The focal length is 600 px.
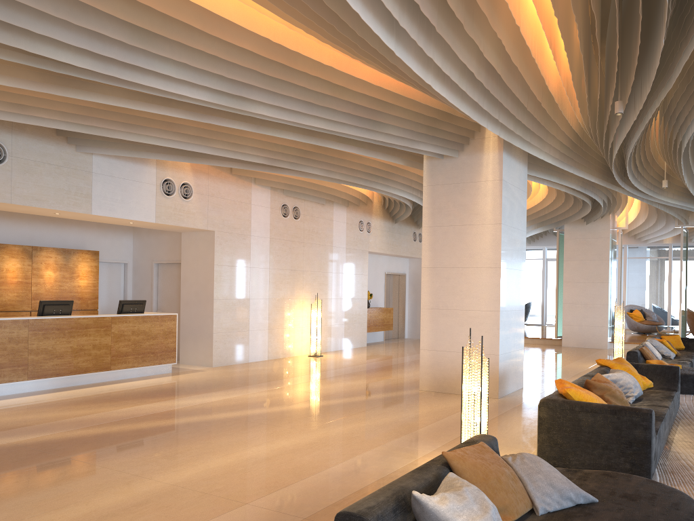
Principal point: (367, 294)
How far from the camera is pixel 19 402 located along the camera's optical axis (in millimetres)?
7685

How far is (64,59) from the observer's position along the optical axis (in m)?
5.38

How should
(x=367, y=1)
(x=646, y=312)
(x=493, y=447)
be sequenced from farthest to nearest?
(x=646, y=312) → (x=367, y=1) → (x=493, y=447)

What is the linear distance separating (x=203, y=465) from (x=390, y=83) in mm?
4824

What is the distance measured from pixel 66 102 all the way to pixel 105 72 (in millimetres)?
2120

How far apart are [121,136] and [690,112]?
7238 millimetres

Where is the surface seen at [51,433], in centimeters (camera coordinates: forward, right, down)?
(612, -322, 140)

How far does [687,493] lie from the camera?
14.9 feet

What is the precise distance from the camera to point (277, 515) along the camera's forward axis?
400cm

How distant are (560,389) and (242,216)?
8186 mm

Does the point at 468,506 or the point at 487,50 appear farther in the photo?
the point at 487,50

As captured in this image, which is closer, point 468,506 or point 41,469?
point 468,506

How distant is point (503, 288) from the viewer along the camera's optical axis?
868 centimetres

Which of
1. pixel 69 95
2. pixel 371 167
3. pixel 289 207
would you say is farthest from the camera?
pixel 289 207

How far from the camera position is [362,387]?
9367 millimetres

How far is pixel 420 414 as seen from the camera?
7411mm

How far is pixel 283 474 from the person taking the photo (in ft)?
16.0

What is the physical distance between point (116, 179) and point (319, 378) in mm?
4598

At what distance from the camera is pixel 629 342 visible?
16.8 metres

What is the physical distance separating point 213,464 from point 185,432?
126 centimetres

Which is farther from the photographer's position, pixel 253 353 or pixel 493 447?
pixel 253 353

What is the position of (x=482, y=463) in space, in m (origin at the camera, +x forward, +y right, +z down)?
(3.23, 0.62, 0.91)

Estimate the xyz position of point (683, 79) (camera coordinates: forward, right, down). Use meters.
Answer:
(6.85, 3.60, -2.46)
